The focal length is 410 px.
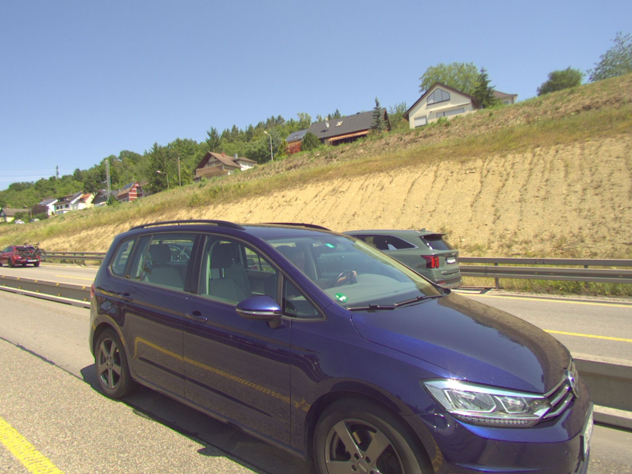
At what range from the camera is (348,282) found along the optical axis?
3974mm

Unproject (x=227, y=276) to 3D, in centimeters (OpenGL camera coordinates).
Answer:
(-95, -42, -433)

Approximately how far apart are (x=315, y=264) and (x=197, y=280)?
195 centimetres

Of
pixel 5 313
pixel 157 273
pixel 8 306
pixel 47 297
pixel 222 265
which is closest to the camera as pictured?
pixel 157 273

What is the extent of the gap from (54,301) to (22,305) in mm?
707

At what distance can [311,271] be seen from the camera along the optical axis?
159 inches

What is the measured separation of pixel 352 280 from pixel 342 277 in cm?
12

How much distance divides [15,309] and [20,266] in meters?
20.2

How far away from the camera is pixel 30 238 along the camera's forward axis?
50489mm

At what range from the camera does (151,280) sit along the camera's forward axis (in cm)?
486

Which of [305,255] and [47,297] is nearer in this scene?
[305,255]

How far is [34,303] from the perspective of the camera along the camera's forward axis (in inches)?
384

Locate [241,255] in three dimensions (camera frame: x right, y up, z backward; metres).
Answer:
(-0.87, -0.21, -4.68)

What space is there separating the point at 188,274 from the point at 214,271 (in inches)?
36.3

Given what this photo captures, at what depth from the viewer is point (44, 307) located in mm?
9297

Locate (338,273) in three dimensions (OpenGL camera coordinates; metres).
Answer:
(0.21, -0.35, -4.04)

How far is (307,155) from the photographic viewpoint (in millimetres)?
47142

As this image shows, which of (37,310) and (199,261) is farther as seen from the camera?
(37,310)

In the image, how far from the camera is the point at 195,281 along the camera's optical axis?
17.4ft

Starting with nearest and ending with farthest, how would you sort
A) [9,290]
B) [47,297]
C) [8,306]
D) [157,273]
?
[157,273], [8,306], [47,297], [9,290]

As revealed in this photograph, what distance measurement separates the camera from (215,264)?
4412mm

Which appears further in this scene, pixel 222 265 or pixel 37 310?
pixel 37 310

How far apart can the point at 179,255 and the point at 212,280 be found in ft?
6.81
